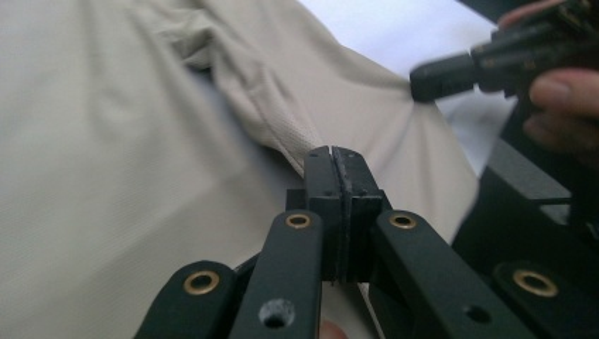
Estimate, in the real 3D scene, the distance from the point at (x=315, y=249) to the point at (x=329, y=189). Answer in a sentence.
The point at (x=329, y=189) lies at a distance from the point at (x=315, y=249) of about 26 millimetres.
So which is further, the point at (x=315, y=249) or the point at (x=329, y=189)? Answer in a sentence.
Of the two, the point at (x=315, y=249) and the point at (x=329, y=189), the farther is the point at (x=329, y=189).
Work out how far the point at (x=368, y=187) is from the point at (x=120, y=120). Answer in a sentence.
A string stretched from the point at (x=368, y=187) to the point at (x=120, y=120) would measure 129 millimetres.
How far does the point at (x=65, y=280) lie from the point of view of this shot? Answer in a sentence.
The distance from the camera to the point at (x=65, y=280) is 109 millimetres.
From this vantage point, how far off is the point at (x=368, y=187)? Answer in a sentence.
The distance from the camera to the point at (x=368, y=187) comes out to 89 millimetres.
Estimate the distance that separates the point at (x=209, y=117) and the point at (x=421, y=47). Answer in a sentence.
As the crow flies, the point at (x=209, y=117) to the point at (x=421, y=47) is 233 millimetres.
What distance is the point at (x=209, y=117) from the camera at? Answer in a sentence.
Looking through the camera, the point at (x=209, y=117) is about 167 millimetres away.
